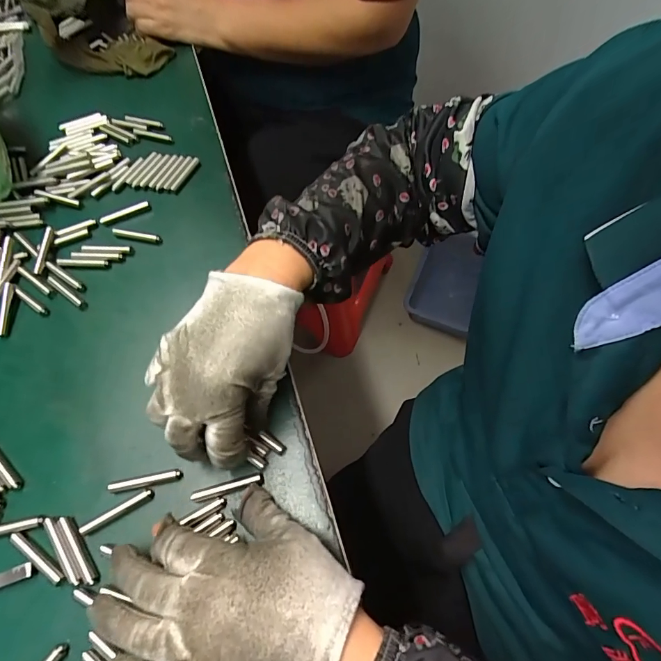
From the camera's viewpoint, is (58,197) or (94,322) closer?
(94,322)

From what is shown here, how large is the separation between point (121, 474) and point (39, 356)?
0.133 meters

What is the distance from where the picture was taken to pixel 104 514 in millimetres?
270

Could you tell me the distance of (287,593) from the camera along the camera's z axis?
20.5 cm

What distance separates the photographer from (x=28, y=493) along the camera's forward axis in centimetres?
28.3

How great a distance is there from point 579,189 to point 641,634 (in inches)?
8.62

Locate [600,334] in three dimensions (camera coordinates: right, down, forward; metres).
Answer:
(0.129, 0.002, 0.193)

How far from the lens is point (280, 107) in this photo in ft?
2.034

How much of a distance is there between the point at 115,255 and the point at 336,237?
0.225m

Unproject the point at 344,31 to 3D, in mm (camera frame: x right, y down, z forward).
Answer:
(18, -367, 494)

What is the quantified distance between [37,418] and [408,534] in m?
0.385

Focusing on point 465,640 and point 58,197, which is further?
point 58,197

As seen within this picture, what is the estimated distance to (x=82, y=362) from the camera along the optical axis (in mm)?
331

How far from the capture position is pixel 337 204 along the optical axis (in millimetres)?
284

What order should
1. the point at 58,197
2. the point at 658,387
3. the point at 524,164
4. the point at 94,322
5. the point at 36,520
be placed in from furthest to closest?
1. the point at 58,197
2. the point at 94,322
3. the point at 36,520
4. the point at 524,164
5. the point at 658,387

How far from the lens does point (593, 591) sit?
212mm

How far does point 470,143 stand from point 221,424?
243mm

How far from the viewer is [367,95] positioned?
652mm

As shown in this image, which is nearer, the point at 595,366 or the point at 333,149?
the point at 595,366

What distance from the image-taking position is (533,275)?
243 millimetres

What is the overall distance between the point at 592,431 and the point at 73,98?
2.039 feet

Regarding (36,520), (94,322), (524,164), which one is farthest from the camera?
(94,322)

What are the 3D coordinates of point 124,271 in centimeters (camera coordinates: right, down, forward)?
(-19.0, -5.4, 37.2)
